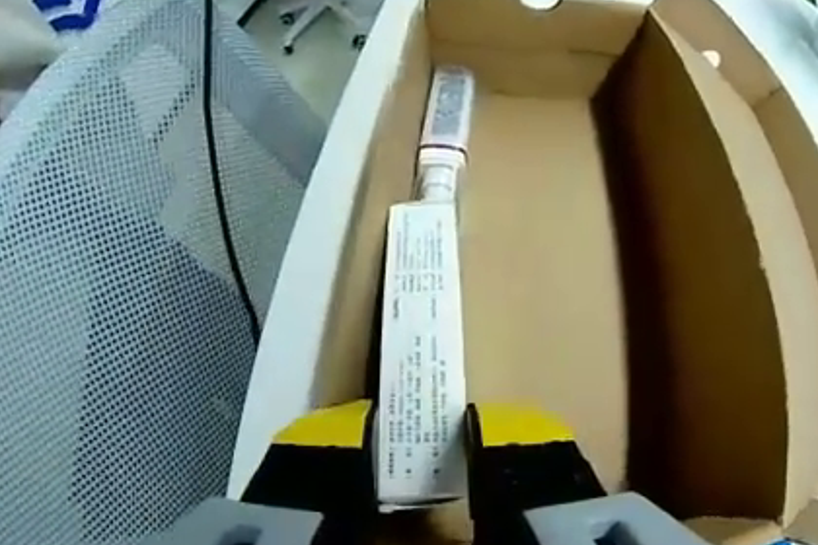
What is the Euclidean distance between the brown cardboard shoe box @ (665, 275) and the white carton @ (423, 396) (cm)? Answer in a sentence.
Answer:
Between the brown cardboard shoe box @ (665, 275) and the white carton @ (423, 396), the distance is 15.0 centimeters.
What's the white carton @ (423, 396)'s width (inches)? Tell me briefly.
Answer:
The width of the white carton @ (423, 396) is 1.1 inches.
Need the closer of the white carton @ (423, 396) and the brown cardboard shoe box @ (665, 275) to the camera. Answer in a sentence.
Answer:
Of the white carton @ (423, 396) and the brown cardboard shoe box @ (665, 275), the camera is closer to the white carton.
